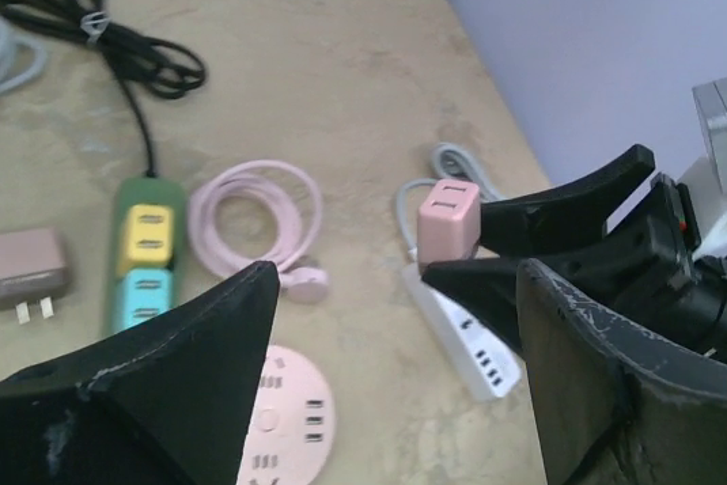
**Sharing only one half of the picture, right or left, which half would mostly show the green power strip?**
Left.

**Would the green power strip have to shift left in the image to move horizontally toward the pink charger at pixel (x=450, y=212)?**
No.

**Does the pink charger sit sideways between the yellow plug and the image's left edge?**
No.

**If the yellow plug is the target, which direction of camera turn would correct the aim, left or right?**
Left.

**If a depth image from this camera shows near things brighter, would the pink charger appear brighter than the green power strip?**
Yes.

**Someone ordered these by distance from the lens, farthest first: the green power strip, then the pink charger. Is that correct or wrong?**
Correct.

